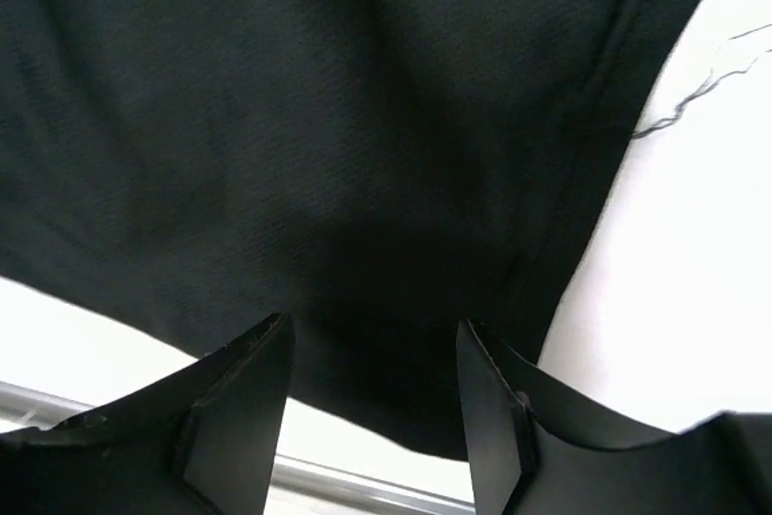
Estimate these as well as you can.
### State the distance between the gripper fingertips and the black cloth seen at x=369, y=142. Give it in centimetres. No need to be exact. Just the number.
5

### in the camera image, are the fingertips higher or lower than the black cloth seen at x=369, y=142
lower

